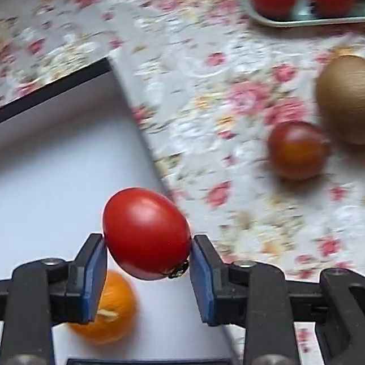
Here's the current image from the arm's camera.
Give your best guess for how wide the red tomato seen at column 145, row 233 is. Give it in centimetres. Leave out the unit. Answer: 2.7
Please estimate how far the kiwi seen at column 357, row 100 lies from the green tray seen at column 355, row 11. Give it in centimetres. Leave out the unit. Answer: 10.8
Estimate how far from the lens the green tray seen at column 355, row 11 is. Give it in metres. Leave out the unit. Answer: 0.280
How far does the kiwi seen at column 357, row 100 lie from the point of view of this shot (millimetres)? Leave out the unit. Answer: 213
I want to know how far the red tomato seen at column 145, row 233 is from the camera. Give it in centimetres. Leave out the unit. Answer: 12.4
